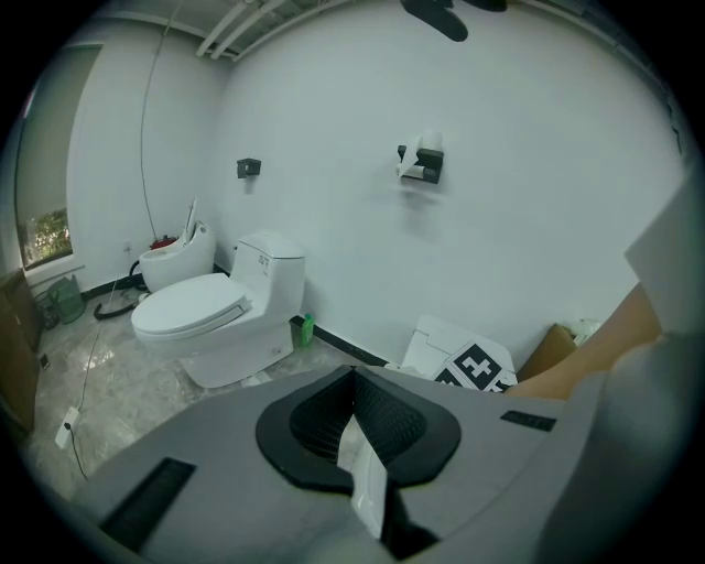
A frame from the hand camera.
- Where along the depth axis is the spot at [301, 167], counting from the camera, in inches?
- roughly 32 in
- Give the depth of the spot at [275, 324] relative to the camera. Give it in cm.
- roughly 72 cm
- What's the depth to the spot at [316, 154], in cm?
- roughly 76 cm
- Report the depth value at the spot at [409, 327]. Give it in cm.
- roughly 80 cm
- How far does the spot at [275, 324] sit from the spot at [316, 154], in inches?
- roughly 36 in
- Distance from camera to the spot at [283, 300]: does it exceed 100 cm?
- no
